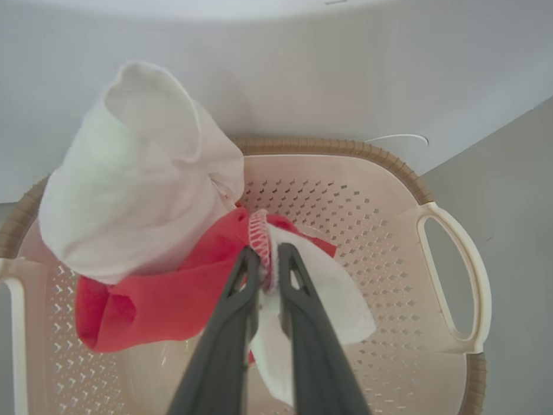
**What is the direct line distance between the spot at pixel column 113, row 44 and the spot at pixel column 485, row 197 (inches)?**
approximately 22.7 in

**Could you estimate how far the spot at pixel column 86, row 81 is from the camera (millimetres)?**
approximately 147 mm

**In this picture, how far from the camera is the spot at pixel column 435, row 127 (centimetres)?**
approximately 25.4 cm

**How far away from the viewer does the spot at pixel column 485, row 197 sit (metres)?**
approximately 0.500 m

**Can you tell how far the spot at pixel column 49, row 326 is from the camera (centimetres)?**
approximately 21.6 cm

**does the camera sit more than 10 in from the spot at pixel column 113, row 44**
no

